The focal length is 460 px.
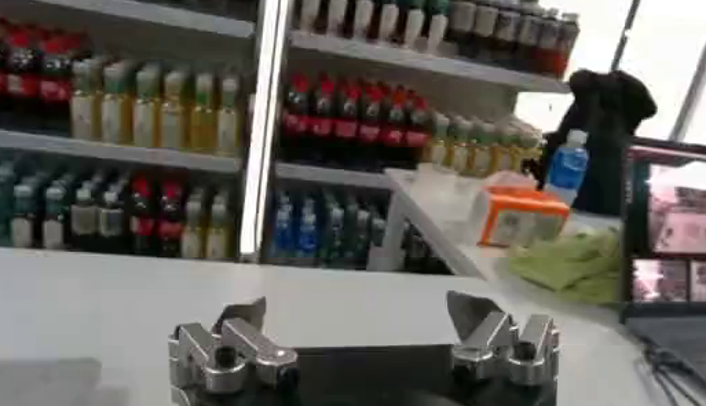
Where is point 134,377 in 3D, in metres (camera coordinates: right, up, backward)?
(-0.174, -0.139, -0.356)

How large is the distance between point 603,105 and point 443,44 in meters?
0.465

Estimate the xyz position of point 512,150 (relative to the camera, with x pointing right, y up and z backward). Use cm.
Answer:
(49.9, 16.3, -142.9)

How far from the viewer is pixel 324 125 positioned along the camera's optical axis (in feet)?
4.232

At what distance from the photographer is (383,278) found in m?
0.594

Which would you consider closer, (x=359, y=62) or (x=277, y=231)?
(x=277, y=231)

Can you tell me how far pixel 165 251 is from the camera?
129.9 centimetres

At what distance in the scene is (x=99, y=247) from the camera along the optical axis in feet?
4.130

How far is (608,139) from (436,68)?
489mm

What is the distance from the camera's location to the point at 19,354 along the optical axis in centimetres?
35.7

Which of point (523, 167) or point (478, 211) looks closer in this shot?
point (478, 211)

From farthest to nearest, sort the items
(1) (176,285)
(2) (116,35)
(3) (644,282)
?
(2) (116,35)
(3) (644,282)
(1) (176,285)

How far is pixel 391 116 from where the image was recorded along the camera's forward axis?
1325mm

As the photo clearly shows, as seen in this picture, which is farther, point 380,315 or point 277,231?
point 277,231

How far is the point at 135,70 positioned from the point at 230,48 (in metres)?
0.374

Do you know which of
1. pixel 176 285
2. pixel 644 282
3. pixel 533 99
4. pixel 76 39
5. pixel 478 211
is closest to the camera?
pixel 176 285

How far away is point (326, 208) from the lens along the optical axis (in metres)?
1.410

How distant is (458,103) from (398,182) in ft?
2.467

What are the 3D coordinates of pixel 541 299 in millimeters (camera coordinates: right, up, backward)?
(259, -132, -624)

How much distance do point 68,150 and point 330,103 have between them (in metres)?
0.694

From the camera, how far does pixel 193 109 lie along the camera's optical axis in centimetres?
121.1

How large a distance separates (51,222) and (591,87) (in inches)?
57.23

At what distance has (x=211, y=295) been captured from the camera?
48.5 cm
